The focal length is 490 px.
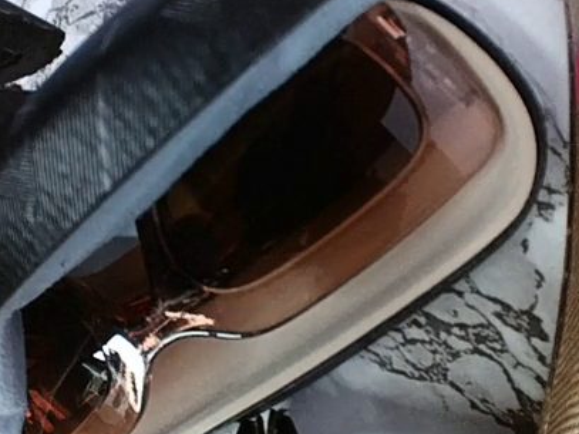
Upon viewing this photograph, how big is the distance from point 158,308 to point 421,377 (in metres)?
0.052

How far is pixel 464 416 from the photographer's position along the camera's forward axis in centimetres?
8.5

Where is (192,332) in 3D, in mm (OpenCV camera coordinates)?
(-17, 21, 86)

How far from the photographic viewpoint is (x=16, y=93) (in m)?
0.077

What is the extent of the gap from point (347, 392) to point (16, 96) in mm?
86

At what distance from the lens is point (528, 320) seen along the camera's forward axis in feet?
0.276

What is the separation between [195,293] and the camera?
86 mm

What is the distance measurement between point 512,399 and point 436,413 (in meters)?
0.015

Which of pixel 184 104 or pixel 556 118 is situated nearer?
pixel 184 104

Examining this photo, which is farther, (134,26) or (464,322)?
(464,322)

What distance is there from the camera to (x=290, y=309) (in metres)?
0.082

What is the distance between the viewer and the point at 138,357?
8.8cm

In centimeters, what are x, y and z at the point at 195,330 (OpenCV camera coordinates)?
(-1.7, 2.0, 8.5)

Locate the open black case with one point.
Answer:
(387, 268)

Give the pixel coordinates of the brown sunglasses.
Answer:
(285, 182)

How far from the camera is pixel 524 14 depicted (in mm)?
96

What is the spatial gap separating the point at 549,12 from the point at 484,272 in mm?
60

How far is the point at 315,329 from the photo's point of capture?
0.083 m

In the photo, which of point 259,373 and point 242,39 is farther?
point 259,373
